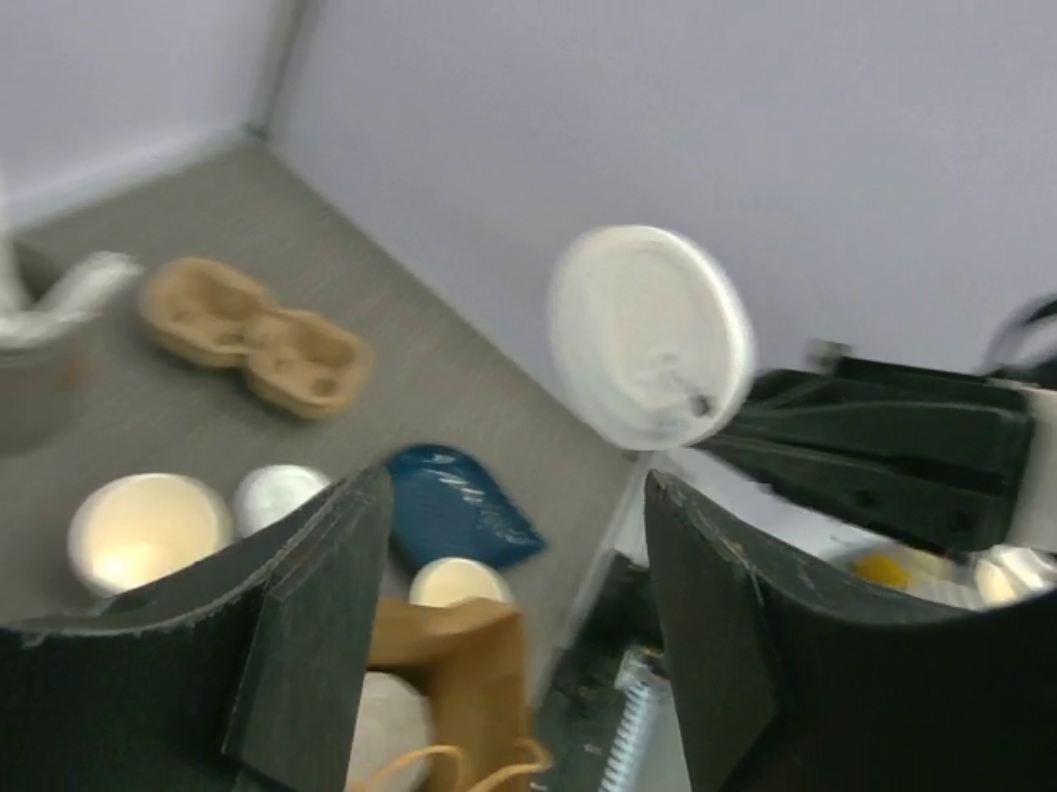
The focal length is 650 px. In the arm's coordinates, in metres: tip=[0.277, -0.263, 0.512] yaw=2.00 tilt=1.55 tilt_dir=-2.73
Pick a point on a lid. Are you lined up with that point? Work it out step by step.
Lid: pixel (651, 330)
Spot straight below the gripper: (226, 778)
Gap right in the image ≈ 0.061 m
Gap up in the image ≈ 0.086 m
Image right, in the arm's axes = (cos(yaw), sin(yaw)) = (cos(2.00), sin(2.00)) = (-0.416, 0.909)
Image up, in the arm's axes = (-sin(yaw), cos(yaw)) = (-0.909, -0.416)
Move = gap right × image right + gap up × image up = 0.061 × (-0.416, 0.909) + 0.086 × (-0.909, -0.416) = (-0.104, 0.020) m
Target = tip + move = (0.277, -0.263) + (-0.104, 0.020) = (0.173, -0.243) m
Length of the move = √((-0.104)² + 0.020²) = 0.106 m
Lined up (within 0.02 m)? 0.106 ≥ 0.02, so no
